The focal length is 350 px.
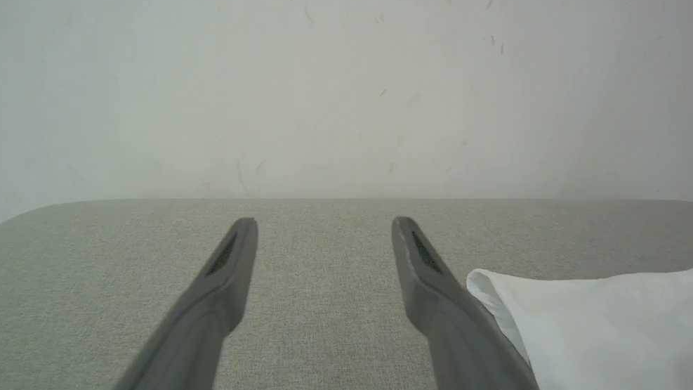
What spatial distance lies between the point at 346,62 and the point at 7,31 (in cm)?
49.7

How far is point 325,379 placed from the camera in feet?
0.737

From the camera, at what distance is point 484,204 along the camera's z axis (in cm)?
43.9

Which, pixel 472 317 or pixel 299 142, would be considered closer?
pixel 472 317

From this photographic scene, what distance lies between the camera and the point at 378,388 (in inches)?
8.72

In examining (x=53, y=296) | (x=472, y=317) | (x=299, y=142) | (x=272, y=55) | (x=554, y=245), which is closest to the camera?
(x=472, y=317)

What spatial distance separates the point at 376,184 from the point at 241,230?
0.550m

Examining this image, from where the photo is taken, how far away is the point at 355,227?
383 millimetres

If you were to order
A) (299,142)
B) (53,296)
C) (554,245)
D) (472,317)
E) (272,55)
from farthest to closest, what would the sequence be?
(299,142) > (272,55) > (554,245) > (53,296) > (472,317)

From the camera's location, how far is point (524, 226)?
0.395 m

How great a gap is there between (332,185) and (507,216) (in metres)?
0.309

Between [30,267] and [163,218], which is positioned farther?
[163,218]

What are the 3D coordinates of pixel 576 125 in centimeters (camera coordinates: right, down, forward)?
(41.0, -12.4, 61.7)

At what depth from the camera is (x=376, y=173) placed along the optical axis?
0.627 meters

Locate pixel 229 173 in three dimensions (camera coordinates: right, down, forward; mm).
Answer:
(-206, -38, 602)

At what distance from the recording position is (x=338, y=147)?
59.4 centimetres

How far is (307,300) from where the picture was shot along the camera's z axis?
0.284 meters

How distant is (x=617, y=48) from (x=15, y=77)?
955 mm

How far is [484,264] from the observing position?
1.081 ft

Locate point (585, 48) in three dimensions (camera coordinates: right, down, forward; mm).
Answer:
(386, -238, 548)

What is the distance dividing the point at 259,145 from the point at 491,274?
42.5cm

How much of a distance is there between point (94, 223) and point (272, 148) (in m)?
0.279

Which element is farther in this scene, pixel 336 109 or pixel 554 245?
pixel 336 109
